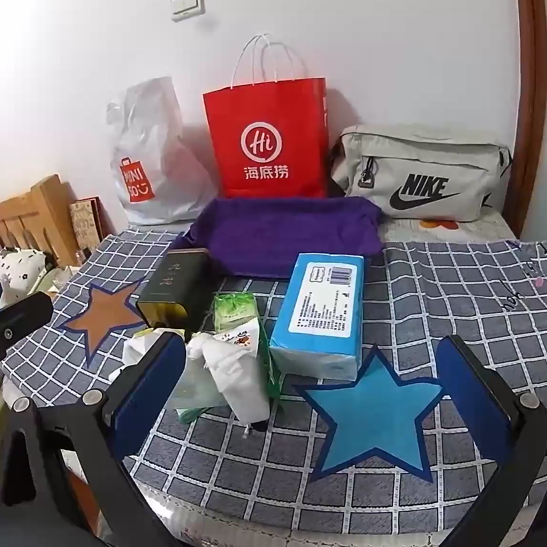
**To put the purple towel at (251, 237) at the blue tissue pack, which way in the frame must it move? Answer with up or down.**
down

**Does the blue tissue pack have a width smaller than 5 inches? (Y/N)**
Y

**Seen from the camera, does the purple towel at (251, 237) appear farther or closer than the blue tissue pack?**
farther

